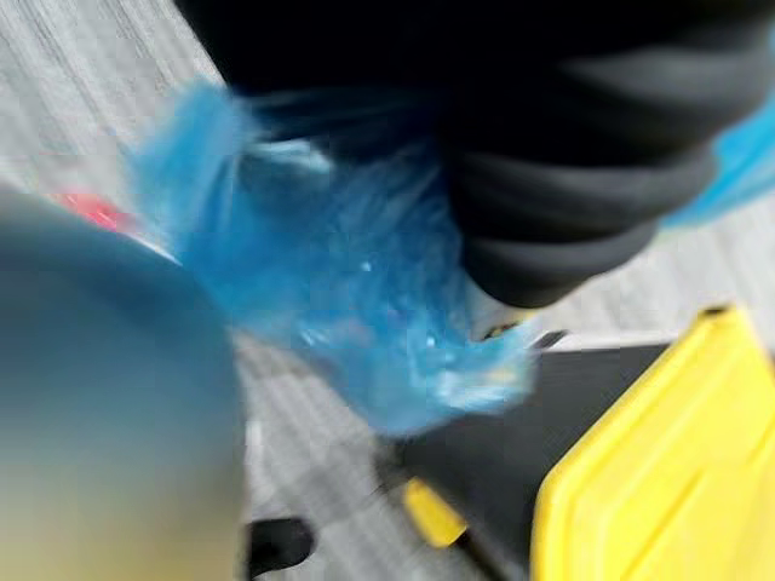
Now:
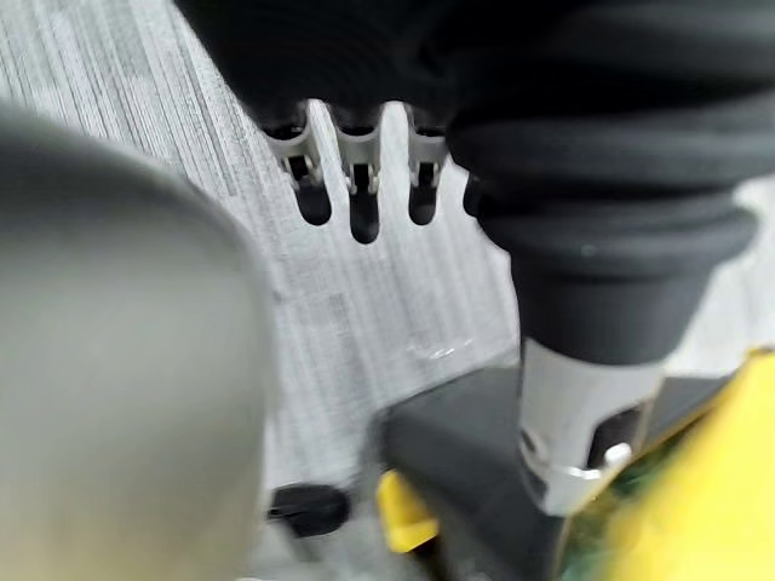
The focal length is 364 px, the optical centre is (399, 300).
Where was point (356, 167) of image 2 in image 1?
moved
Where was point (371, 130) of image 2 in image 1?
moved
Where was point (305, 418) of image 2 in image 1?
[312, 450]
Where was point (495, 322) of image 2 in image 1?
hidden
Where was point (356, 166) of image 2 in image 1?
moved
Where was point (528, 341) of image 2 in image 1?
on the gripper
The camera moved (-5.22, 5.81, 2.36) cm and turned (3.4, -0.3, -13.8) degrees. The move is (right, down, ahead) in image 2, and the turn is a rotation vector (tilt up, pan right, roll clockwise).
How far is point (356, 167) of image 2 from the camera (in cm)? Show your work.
Same point in image 1: it moved, so can't triangulate
Estimated depth ≈ 15.5 cm
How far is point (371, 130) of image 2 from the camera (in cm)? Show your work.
Same point in image 1: it moved, so can't triangulate
Estimated depth ≈ 12.5 cm
